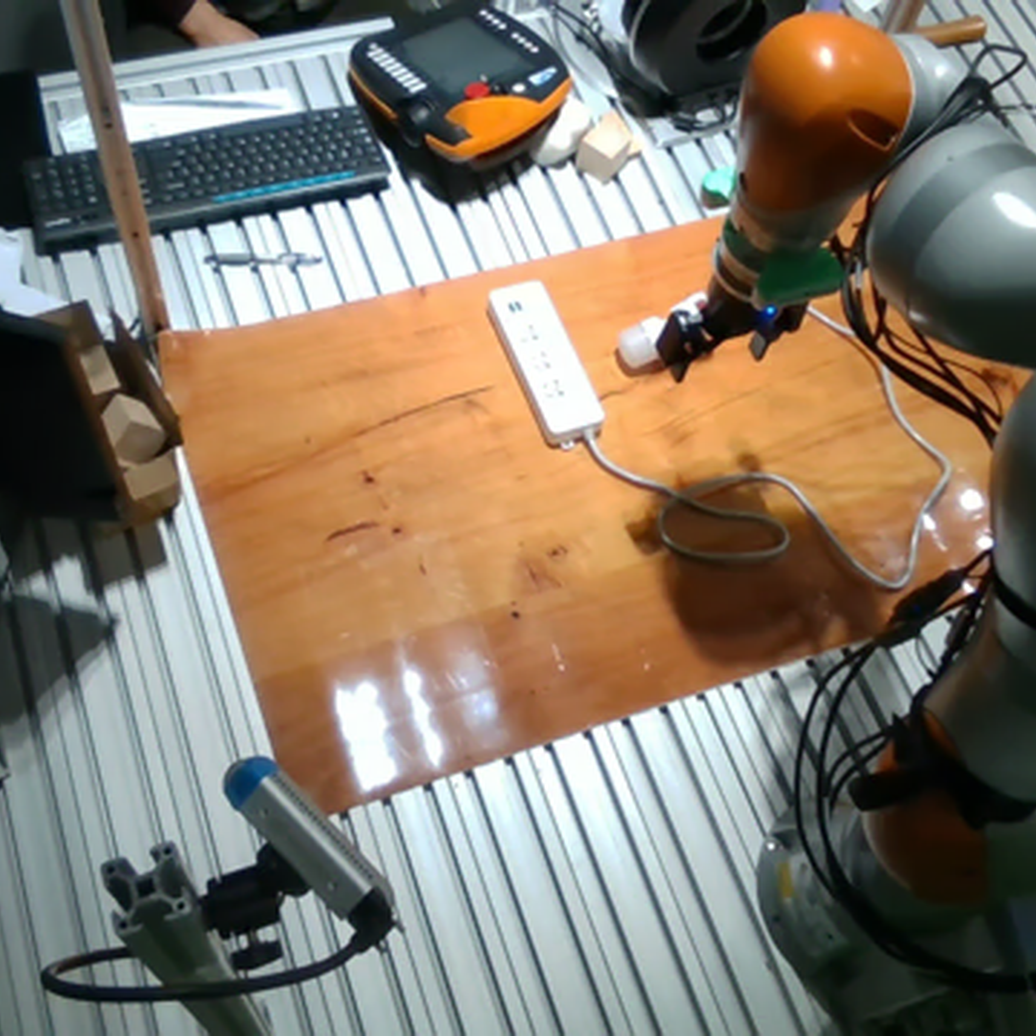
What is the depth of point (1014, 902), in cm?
96.4
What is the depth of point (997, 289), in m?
0.83
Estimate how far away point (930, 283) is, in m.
0.85
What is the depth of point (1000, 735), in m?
0.89
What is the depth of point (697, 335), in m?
1.27
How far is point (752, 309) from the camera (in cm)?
119.8
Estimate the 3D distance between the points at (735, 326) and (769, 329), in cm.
5.2
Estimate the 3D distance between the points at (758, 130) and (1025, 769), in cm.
50.9
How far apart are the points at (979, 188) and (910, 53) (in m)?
0.22
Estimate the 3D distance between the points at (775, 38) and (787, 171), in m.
0.10
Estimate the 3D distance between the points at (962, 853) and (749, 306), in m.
0.52
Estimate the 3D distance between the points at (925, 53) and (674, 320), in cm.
33.5
